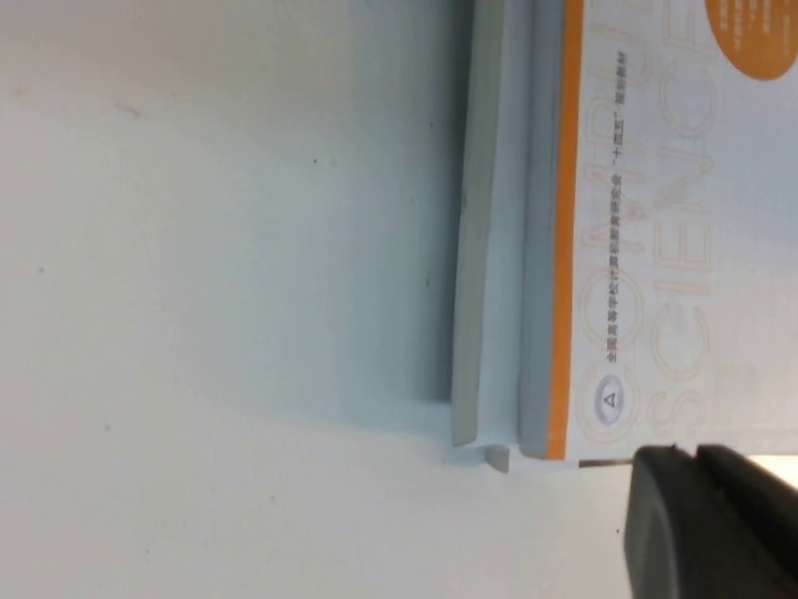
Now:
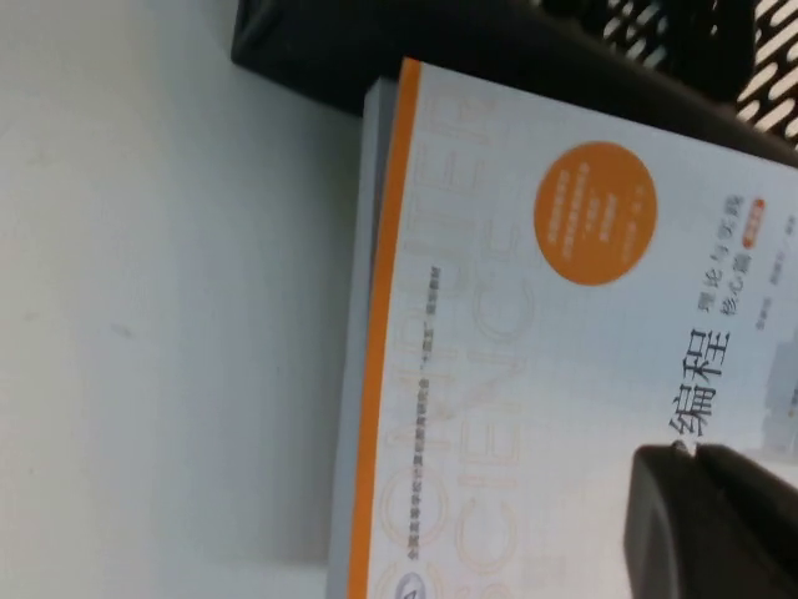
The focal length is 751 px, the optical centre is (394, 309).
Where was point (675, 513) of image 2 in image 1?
on the gripper
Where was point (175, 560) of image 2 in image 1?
[223, 367]
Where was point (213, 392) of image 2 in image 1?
[252, 185]
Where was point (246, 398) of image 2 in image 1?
[290, 193]
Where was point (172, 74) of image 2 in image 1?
out of view
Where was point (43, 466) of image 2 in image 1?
[66, 262]
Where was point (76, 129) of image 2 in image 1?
out of view
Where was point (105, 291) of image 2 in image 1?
[117, 64]
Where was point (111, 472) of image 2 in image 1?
[144, 271]
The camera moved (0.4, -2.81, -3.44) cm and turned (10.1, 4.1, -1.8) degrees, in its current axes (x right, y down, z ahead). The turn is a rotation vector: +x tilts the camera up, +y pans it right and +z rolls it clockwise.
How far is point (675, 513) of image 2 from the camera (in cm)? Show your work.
Same point in image 1: it moves with the camera, so can't triangulate
Estimated depth: about 9.1 cm
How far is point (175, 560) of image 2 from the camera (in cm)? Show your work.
Same point in image 1: (223, 367)
Lens distortion: small
Corrected for the turn = (223, 367) rotated by (-10.1, -4.1, 1.8) degrees = (155, 499)
Disparity in y = 499 - 560 = -61 px
Pixels from centre = 499 - 309 = 190 px
Depth = (focal length * move down - pixels from centre * move ahead) / disparity = (751 * (-2.81) - 190 * (-3.44)) / (-61) = (-2110.31 - (-653.6)) / (-61) = -1456.71 / (-61) = 23.9 cm
